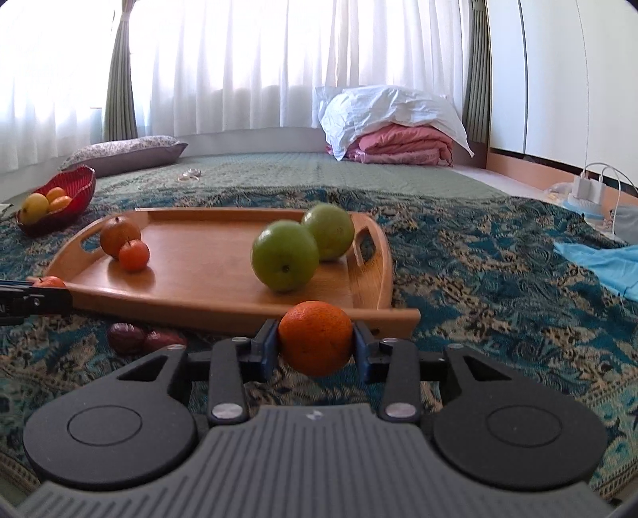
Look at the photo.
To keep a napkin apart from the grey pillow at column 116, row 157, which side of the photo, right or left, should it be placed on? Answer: right
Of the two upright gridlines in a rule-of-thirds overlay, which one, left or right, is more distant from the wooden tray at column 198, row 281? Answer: right
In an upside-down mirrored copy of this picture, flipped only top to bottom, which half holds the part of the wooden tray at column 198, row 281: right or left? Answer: left
